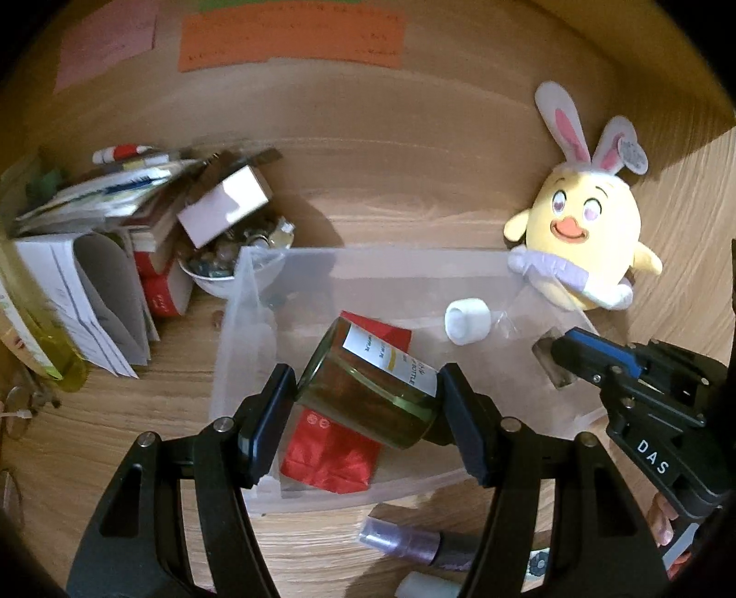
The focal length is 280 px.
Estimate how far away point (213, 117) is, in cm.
19.5
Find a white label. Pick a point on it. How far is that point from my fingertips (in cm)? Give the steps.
Where the fingertips would meet: at (367, 372), depth ≈ 13.1 cm
White label: at (361, 343), depth ≈ 10.9 cm
Forward = object depth - fingertip depth = 10.9 - 13.1 = -2.2 cm
Right of the fingertips ≈ -0.2 cm
Down from the fingertips ≈ -1.7 cm
Straight-line distance = √(forward² + right² + down²) = √((-2.2)² + (-0.2)² + (-1.7)²) = 2.8 cm
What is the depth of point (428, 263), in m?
0.219
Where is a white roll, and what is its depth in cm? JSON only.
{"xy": [466, 316], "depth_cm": 22.2}
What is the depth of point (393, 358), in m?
0.110
